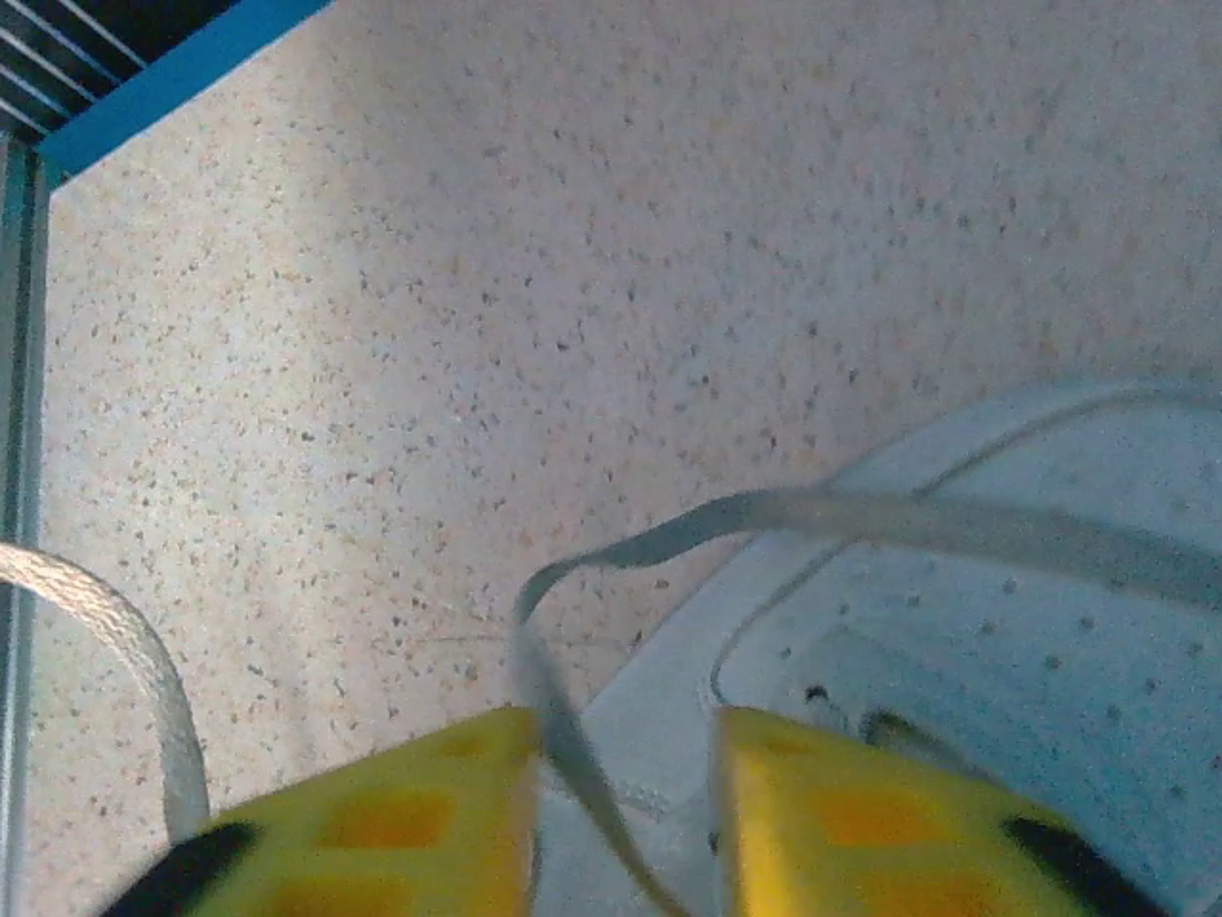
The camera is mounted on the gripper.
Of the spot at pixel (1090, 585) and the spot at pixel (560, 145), the spot at pixel (560, 145) is lower.
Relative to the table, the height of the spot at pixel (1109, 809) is 2.6 inches.
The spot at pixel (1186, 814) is 2.6 inches above the table.
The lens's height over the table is 7.3 inches.
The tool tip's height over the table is 3.6 inches.
